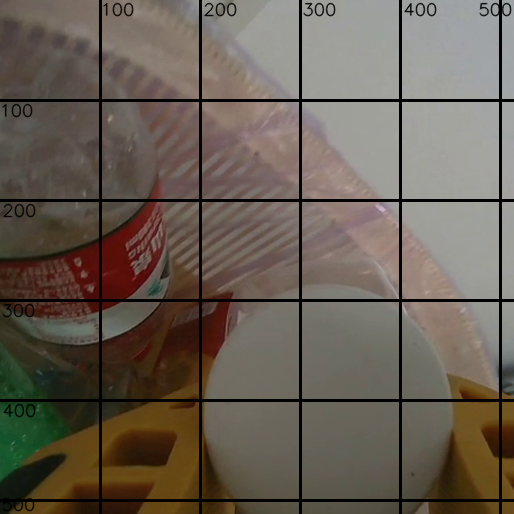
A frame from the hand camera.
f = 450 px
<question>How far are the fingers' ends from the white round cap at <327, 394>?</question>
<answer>That's about 2.9 centimetres.</answer>
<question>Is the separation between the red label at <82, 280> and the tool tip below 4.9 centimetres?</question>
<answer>No.</answer>
